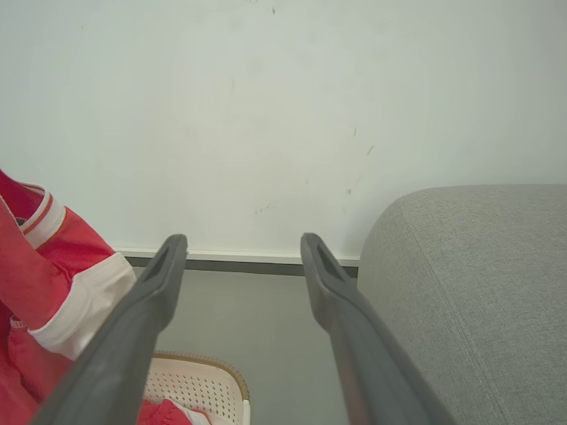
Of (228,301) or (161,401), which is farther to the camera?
(228,301)

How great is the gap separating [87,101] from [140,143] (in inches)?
5.30

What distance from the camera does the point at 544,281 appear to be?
0.914 ft

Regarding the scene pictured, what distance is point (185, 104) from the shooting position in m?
0.578

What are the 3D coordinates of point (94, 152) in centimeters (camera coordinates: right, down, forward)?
(-44.3, -14.3, 64.9)

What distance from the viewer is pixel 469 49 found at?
1.617 feet

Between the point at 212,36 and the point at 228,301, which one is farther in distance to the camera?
the point at 228,301

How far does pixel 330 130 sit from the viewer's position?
57.7 cm

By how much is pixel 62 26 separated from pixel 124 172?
29.9 cm

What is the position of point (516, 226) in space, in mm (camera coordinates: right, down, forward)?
(266, 16, 350)

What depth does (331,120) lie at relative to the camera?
568 mm

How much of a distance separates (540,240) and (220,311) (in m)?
0.609

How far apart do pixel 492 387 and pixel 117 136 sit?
28.85 inches

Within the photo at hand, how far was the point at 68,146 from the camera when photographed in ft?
2.119

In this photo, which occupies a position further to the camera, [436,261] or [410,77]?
[410,77]

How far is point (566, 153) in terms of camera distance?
55.0 cm

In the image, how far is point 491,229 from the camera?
353 millimetres
